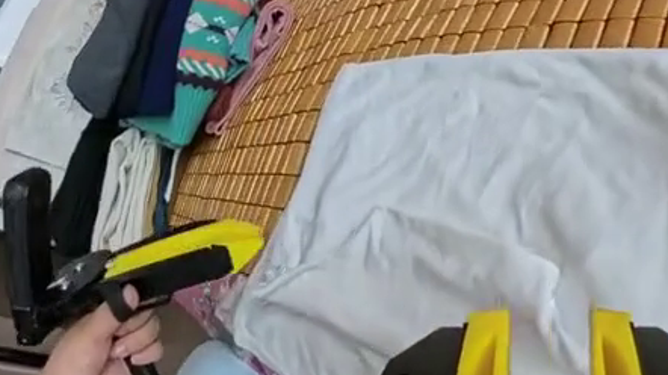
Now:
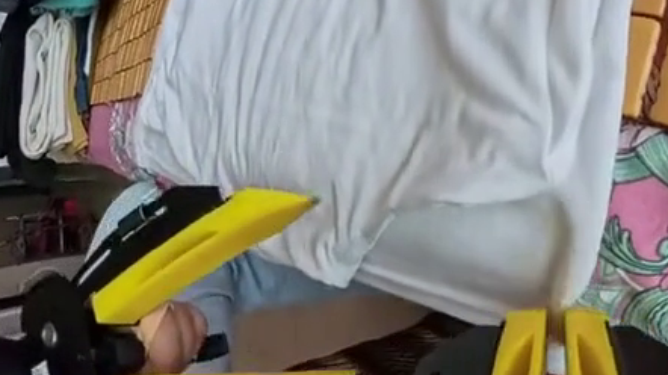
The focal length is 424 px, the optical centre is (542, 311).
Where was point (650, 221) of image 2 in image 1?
out of view
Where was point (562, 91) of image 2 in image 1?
out of view
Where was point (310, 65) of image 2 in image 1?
hidden
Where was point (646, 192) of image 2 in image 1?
out of view
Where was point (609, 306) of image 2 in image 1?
out of view
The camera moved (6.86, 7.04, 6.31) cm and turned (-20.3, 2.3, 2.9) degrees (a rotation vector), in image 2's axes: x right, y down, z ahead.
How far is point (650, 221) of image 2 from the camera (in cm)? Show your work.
In image 1: out of view, so can't triangulate
Depth by eye ≈ 14.2 cm
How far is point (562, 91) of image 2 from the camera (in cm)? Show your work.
In image 1: out of view, so can't triangulate
Depth by eye ≈ 12.2 cm
